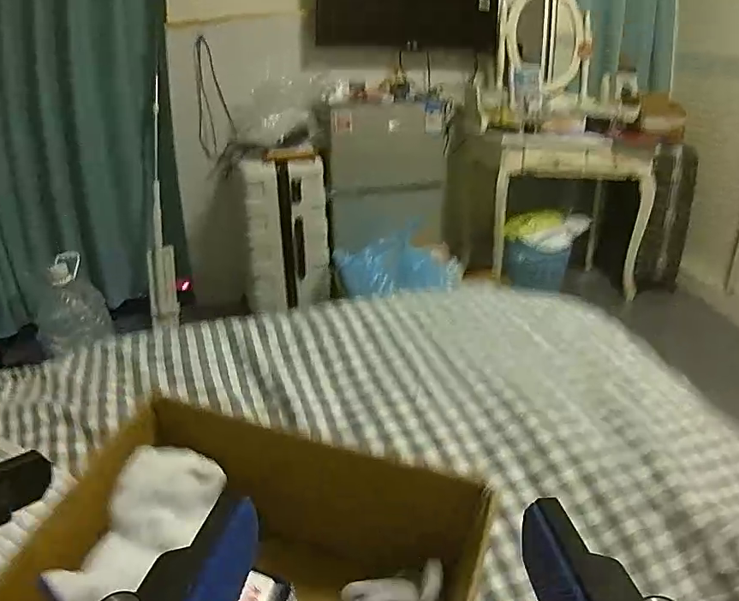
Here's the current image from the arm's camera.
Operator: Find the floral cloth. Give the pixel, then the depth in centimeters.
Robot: no floral cloth visible
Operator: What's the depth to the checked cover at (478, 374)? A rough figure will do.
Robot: ~48 centimetres
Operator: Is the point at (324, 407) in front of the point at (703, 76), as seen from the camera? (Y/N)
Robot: Y
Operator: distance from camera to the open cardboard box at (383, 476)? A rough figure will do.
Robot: ~28 centimetres
